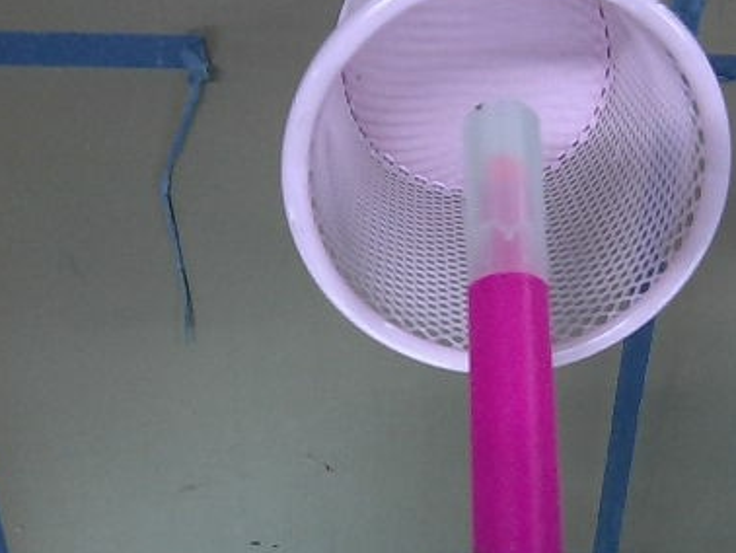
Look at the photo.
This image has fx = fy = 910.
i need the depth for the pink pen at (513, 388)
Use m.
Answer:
0.157 m
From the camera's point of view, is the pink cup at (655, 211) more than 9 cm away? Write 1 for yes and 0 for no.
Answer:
1
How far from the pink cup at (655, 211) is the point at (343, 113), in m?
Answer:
0.092 m
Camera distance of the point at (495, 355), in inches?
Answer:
6.3 in
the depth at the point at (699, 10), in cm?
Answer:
25.8 cm
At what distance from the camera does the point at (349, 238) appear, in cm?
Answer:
21.2 cm
